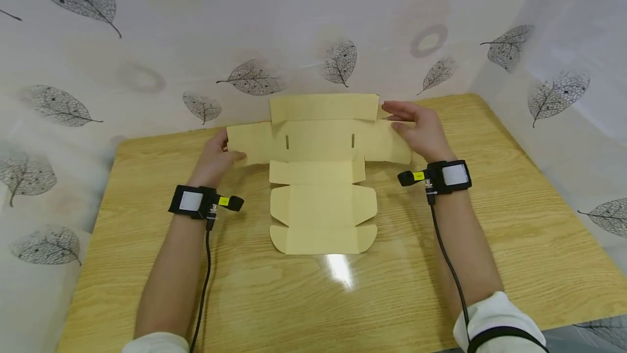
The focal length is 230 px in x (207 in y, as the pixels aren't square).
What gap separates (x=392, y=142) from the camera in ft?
1.560

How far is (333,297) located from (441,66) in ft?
1.992

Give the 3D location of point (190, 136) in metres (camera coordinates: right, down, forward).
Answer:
(-0.327, -0.116, 0.612)

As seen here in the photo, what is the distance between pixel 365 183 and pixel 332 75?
27.5 centimetres

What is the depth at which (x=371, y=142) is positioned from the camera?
503 millimetres

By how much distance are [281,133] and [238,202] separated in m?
0.181

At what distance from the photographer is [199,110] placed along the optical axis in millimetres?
554

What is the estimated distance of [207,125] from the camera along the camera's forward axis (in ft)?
2.059

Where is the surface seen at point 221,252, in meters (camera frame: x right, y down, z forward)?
(-0.185, 0.167, 0.461)

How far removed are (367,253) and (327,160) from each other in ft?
0.762

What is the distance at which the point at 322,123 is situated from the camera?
1.618ft

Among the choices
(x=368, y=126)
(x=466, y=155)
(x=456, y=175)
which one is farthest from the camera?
(x=466, y=155)

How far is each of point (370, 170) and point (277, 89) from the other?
11.69 inches

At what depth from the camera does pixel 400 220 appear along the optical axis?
0.480 meters

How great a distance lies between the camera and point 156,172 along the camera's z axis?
549 millimetres

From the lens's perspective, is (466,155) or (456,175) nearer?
(456,175)

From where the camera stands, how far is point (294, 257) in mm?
448

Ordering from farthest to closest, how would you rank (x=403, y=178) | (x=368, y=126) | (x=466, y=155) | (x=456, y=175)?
(x=466, y=155) → (x=368, y=126) → (x=403, y=178) → (x=456, y=175)

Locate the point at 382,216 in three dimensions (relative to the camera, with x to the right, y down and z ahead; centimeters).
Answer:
(14.3, 9.2, 48.5)

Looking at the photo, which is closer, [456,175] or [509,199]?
[456,175]

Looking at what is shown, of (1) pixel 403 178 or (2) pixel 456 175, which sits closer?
(2) pixel 456 175

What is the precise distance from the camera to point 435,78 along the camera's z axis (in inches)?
22.96

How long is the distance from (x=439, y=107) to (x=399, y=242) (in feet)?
1.396
